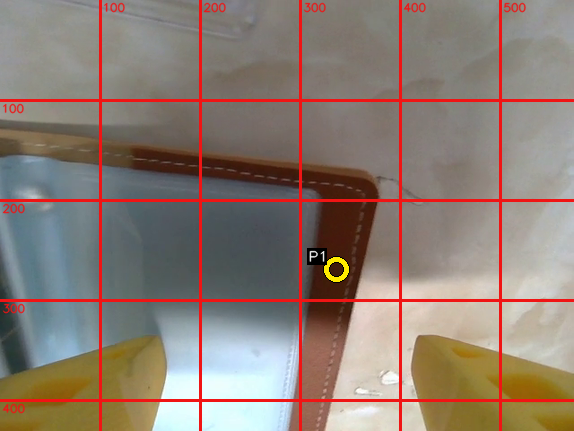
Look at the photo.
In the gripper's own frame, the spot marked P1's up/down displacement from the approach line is 17mm up.
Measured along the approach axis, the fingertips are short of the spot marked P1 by 13mm.
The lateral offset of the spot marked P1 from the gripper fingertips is 13mm to the right.
